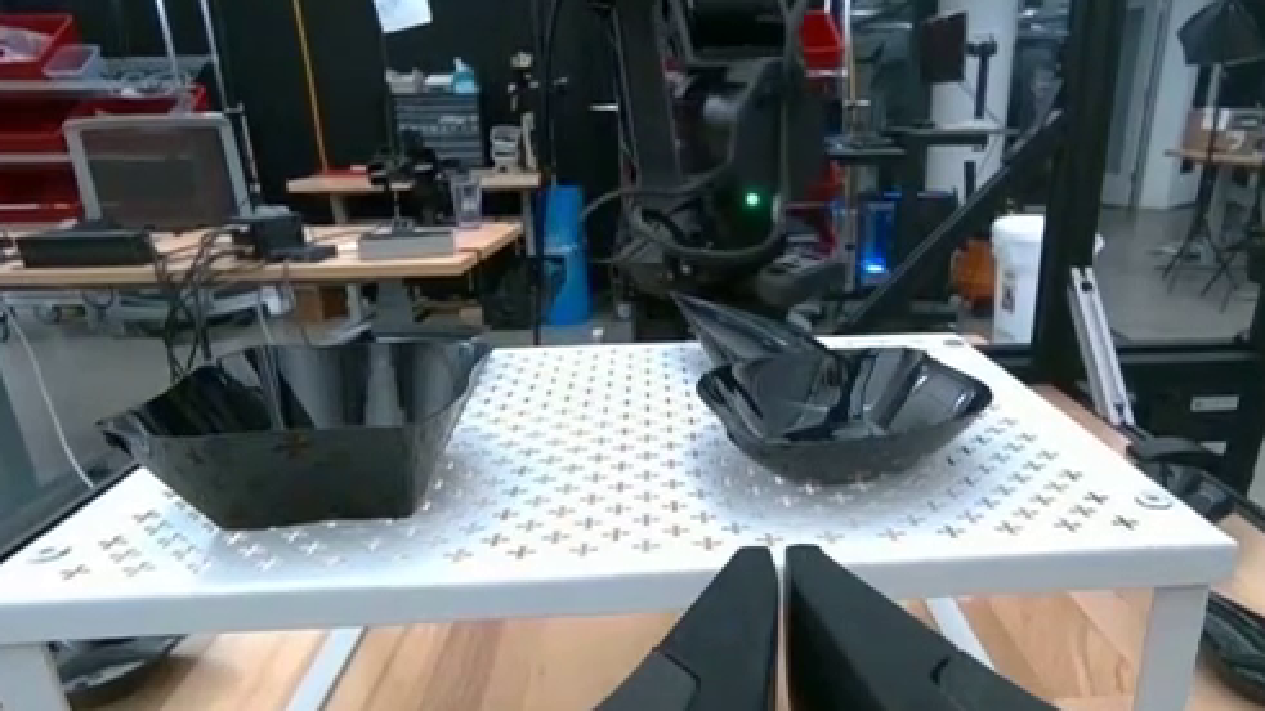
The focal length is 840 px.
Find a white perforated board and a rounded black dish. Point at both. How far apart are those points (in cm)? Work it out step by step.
White perforated board: pixel (601, 498), depth ≈ 24.4 cm
Rounded black dish: pixel (794, 400), depth ≈ 27.4 cm
Difference across the image ≈ 6.7 cm
Depth difference = 27.4 - 24.4 = 3.0 cm
Distance = sqrt(difference across the image^2 + depth difference^2) = sqrt(6.7^2 + 3.0^2) = 7.3 cm
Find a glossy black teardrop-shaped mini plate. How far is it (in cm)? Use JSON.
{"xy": [1263, 660], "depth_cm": 36.3}
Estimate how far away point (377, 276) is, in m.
1.940
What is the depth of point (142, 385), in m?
3.305
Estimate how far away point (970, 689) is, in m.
0.067
